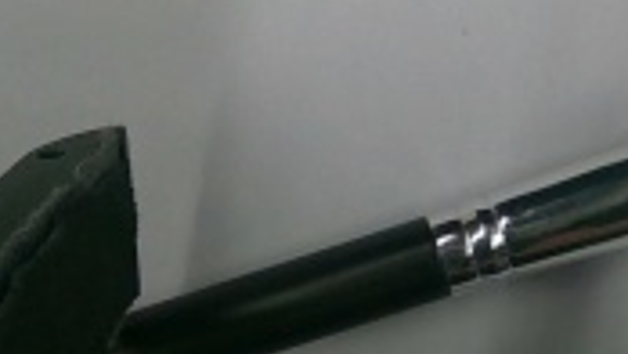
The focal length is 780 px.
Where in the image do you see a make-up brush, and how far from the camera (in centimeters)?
(539,222), 10.8 centimeters

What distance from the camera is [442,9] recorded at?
0.393 ft

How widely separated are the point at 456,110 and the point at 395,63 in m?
0.01

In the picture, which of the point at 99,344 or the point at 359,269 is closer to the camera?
the point at 99,344

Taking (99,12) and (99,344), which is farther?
(99,12)

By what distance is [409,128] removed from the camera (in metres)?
0.12

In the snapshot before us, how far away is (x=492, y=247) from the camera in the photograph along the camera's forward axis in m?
0.11

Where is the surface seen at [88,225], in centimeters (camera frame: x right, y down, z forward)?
(-2.3, 0.5, 8.3)

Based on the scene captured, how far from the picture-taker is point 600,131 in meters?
0.12

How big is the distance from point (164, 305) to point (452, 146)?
49mm

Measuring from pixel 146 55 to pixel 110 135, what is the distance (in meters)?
0.03

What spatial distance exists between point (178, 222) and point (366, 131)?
0.03 metres

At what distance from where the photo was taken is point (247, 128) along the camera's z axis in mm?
121

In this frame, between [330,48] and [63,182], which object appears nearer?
[63,182]

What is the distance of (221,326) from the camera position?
0.373ft

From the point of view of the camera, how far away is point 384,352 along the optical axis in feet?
0.39

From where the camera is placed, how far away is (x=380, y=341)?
0.393 feet

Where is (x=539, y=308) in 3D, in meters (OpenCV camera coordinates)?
(0.034, 0.020, 0.119)
